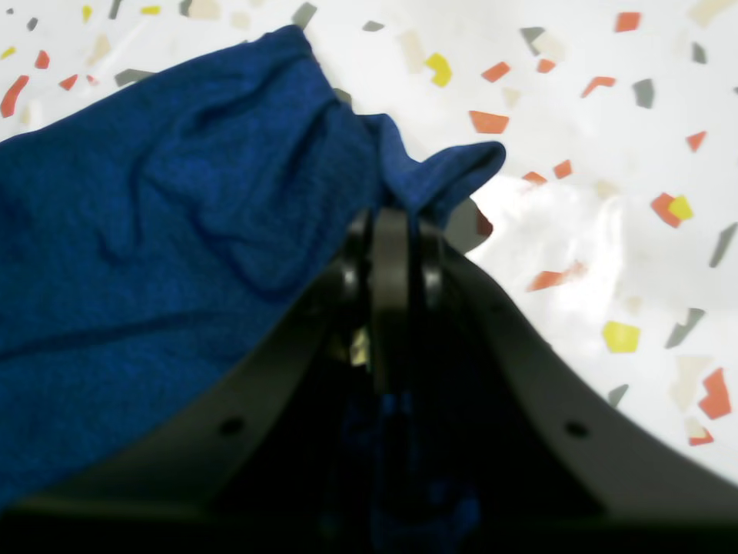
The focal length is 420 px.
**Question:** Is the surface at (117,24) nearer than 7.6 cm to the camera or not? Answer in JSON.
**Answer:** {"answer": false}

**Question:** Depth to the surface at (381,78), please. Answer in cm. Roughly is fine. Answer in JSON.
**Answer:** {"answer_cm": 16}

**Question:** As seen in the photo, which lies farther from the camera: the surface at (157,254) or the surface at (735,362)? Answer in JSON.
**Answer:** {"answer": "surface at (157,254)"}

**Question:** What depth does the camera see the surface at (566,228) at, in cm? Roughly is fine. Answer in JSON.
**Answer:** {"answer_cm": 14}

